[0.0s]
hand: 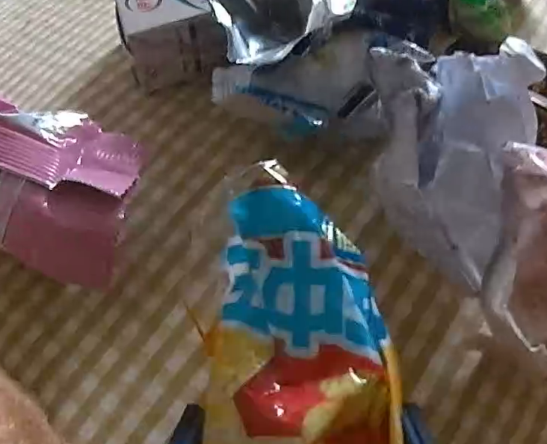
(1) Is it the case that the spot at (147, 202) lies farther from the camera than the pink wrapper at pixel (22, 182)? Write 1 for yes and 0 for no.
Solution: 1
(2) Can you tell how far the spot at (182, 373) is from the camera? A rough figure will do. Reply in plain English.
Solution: The depth of the spot at (182, 373) is 14 cm.
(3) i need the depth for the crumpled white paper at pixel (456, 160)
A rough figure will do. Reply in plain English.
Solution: From where the picture was taken, the crumpled white paper at pixel (456, 160) is about 13 cm away.
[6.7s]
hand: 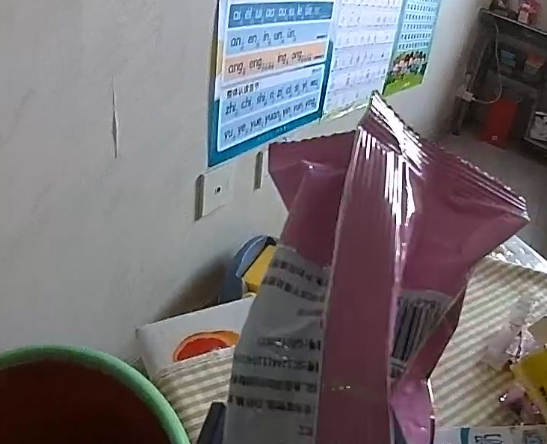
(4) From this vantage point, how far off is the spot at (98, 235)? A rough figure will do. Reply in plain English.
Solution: The spot at (98, 235) lies at roughly 63 cm from the camera.
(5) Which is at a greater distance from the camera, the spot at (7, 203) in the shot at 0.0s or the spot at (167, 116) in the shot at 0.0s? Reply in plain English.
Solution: Between the spot at (7, 203) in the shot at 0.0s and the spot at (167, 116) in the shot at 0.0s, the greater distance from the camera belongs to the spot at (167, 116) in the shot at 0.0s.
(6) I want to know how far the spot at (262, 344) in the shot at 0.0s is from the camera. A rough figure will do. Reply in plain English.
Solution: Along the camera's viewing axis, the spot at (262, 344) in the shot at 0.0s is 10 cm out.
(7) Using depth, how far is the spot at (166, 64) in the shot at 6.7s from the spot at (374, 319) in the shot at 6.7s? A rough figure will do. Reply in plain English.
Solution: The distance separating the spot at (166, 64) in the shot at 6.7s and the spot at (374, 319) in the shot at 6.7s is roughly 60 cm.
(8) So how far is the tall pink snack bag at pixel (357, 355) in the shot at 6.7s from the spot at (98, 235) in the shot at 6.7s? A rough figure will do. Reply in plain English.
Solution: As the crow flies, the tall pink snack bag at pixel (357, 355) in the shot at 6.7s to the spot at (98, 235) in the shot at 6.7s is 60 cm.
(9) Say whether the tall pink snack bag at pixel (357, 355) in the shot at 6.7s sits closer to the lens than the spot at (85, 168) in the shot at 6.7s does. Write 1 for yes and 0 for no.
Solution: 1
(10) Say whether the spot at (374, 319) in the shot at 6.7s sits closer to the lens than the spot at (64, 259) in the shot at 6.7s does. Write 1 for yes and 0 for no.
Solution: 1
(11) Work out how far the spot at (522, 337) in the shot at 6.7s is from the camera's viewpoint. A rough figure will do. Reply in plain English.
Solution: The scene depth at the spot at (522, 337) in the shot at 6.7s is 40 cm.
